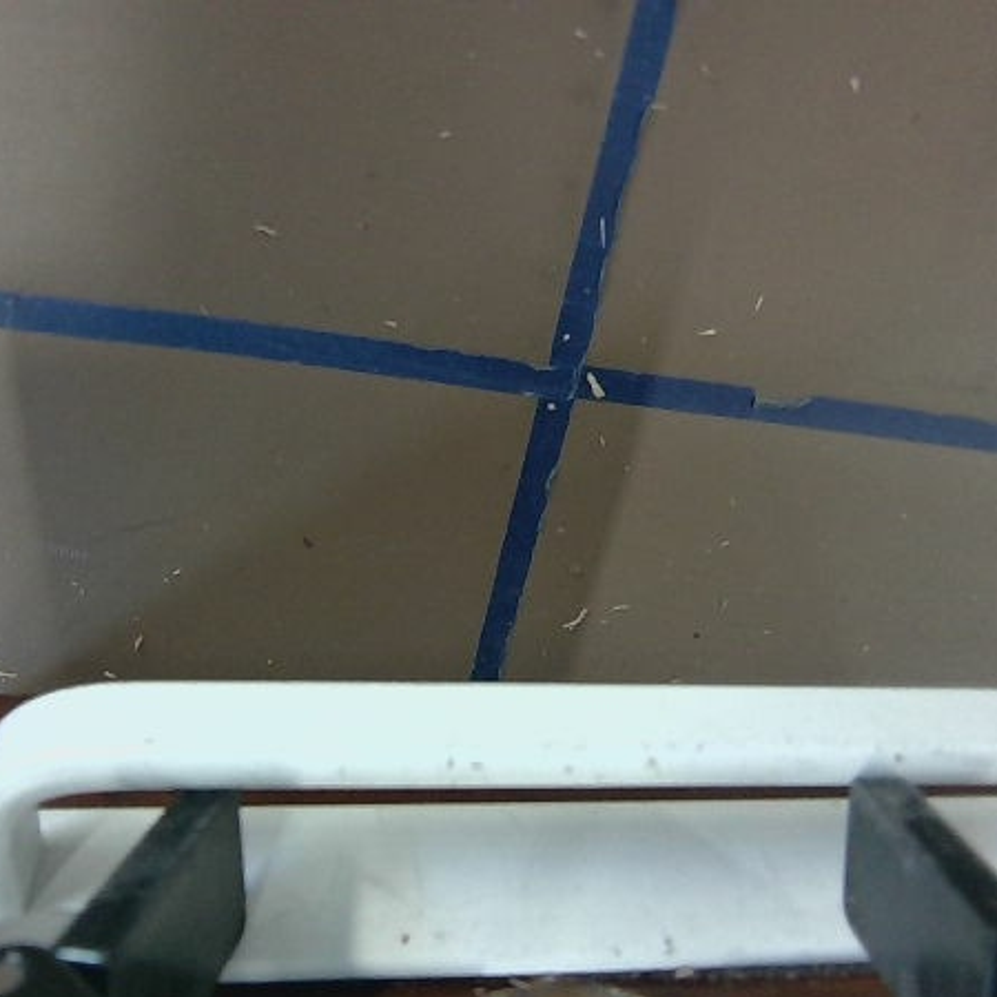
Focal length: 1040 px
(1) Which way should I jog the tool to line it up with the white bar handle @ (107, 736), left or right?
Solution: left
